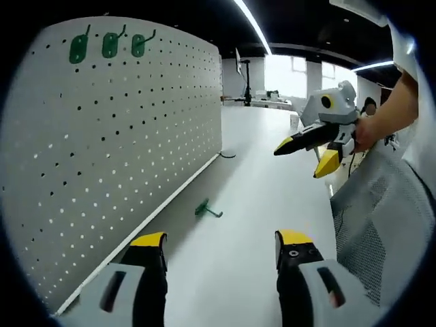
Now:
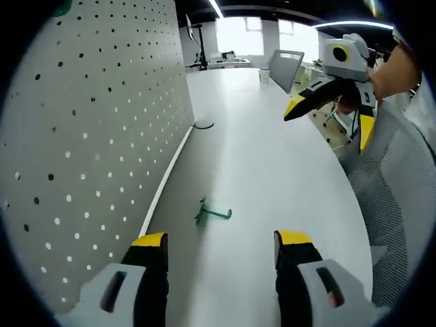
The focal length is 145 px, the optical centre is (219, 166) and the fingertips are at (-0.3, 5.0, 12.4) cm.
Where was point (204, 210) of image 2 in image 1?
[205, 207]
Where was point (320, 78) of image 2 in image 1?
[314, 124]
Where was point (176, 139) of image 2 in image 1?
[198, 163]
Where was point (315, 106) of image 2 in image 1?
[304, 147]
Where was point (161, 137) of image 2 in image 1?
[186, 158]
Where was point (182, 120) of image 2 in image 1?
[210, 146]
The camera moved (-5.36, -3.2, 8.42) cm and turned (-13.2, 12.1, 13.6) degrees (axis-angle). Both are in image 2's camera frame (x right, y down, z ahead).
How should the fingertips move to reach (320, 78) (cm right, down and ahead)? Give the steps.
Same point in image 1: (314, 124)
Lens distortion: too large to triangulate
Estimated depth ~ 16.2 cm
Right of the camera ~ 16.8 cm
Down from the camera ~ -14.6 cm
Offset = (right, down, depth) - fingertips = (16.8, -14.6, 16.2) - (-0.3, 5.0, 12.4) = (17.1, -19.6, 3.8) cm
Between the fingers? no
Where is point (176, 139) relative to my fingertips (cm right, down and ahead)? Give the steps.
Same point in image 1: (198, 163)
Lens distortion: too large to triangulate
Estimated depth ~ 29.2 cm
Right of the camera ~ -9.0 cm
Down from the camera ~ -5.6 cm
Offset = (right, down, depth) - fingertips = (-9.0, -5.6, 29.2) - (-0.3, 5.0, 12.4) = (-8.7, -10.6, 16.8) cm
Between the fingers? no
